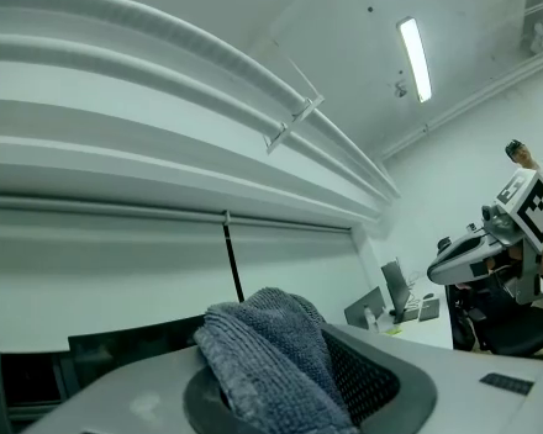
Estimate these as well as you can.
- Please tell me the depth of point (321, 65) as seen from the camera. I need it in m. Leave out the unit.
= 1.70
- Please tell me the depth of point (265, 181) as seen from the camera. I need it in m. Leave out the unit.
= 1.32
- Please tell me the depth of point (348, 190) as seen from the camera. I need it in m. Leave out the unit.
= 2.06
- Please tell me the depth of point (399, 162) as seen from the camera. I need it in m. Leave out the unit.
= 2.68
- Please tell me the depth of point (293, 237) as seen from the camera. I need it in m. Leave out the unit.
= 1.51
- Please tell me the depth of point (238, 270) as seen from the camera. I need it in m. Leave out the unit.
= 1.04
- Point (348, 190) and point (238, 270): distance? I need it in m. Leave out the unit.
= 1.61
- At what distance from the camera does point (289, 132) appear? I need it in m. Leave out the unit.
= 0.97
